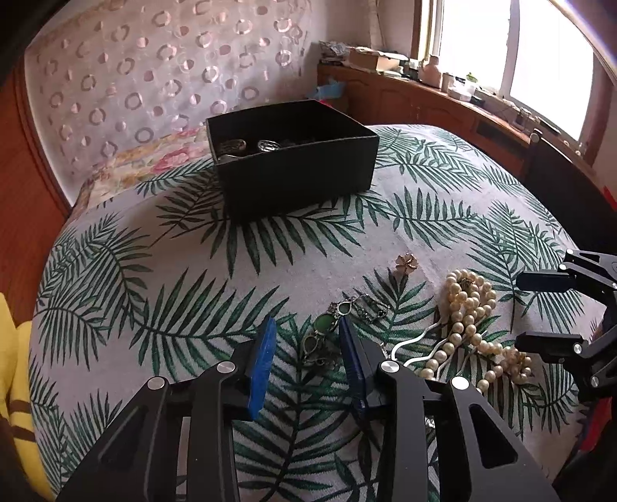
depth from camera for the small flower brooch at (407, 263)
0.148 m.
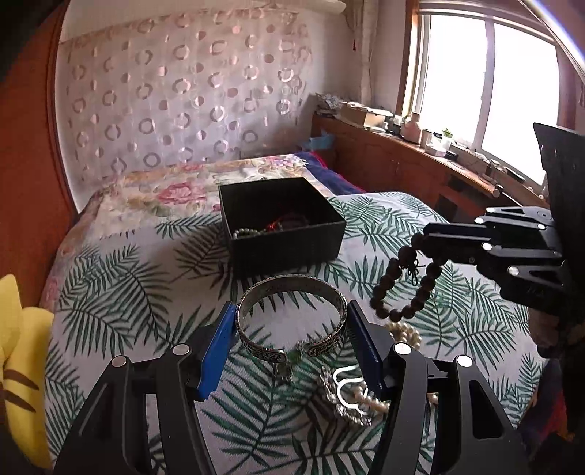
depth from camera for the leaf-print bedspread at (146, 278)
0.227 m.
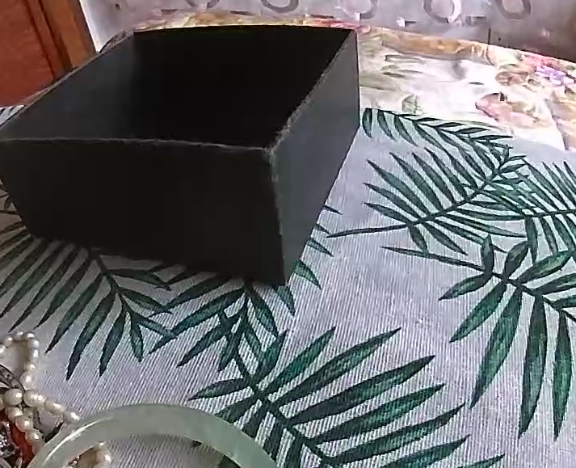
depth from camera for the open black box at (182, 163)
0.154 m.
